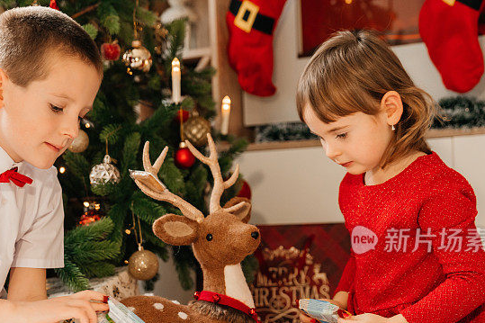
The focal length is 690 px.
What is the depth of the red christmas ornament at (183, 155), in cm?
165.8
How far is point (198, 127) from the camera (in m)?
1.723
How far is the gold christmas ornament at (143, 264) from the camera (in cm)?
155.5
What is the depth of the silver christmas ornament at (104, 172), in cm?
150.5
